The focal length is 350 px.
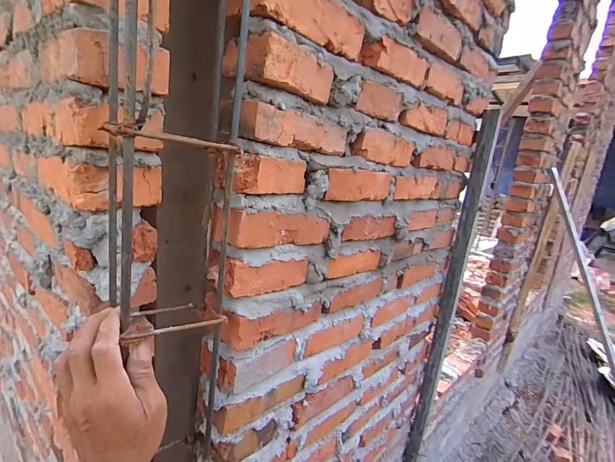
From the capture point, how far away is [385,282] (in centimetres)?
67.0

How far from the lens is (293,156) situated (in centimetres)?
41.4

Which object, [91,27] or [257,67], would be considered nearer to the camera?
[91,27]

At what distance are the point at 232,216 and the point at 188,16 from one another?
29.9 cm

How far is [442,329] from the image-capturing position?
912 millimetres

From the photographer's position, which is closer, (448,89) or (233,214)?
(233,214)

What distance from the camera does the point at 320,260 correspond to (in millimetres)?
496

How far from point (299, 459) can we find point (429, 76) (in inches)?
27.06

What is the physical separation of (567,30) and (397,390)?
157.4 cm

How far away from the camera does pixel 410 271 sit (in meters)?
0.741

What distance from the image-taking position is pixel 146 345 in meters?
0.336

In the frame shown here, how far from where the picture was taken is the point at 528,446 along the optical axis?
6.613 ft

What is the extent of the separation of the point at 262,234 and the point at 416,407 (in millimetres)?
844

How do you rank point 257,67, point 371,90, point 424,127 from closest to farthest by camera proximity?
point 257,67 → point 371,90 → point 424,127

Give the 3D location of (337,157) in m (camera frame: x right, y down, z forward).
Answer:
(0.041, -0.098, 0.474)

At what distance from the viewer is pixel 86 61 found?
0.966ft

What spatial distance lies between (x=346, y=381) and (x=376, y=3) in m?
0.600

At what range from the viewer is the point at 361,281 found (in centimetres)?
58.8

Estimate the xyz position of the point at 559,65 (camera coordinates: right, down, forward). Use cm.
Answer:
(99.6, -64.9, 142.6)

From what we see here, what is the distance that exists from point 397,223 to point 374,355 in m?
0.289

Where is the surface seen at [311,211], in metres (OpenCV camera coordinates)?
(0.005, -0.024, 0.455)

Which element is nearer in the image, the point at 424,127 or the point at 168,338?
the point at 168,338

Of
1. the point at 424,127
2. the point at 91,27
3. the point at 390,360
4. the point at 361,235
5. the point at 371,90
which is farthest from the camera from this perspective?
the point at 390,360
